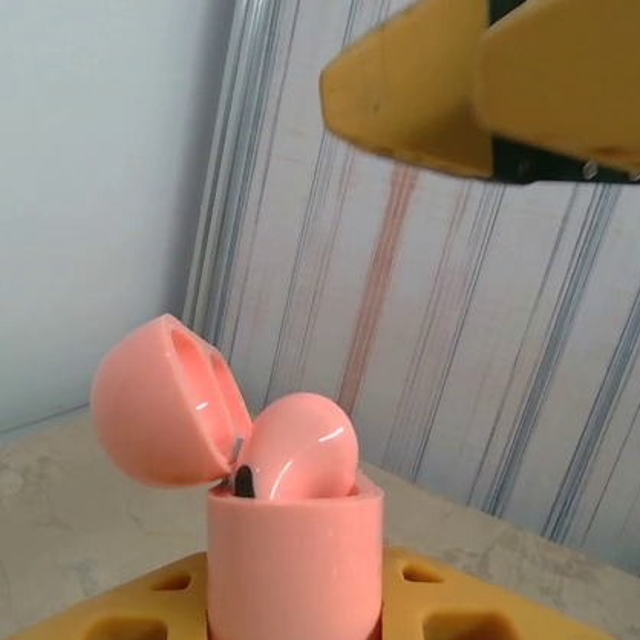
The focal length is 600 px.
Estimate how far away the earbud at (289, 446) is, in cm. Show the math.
Actual span ≈ 1.4 cm
Edges: (244, 446), (357, 446)
Span in pixels = 357 − 244 = 113 px
Distance from the camera = focal length × actual span / span in pixels = 600 × 1.4 / 113 = 7.4 cm
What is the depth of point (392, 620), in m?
0.07
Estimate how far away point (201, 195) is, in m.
0.91
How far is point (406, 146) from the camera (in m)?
0.17
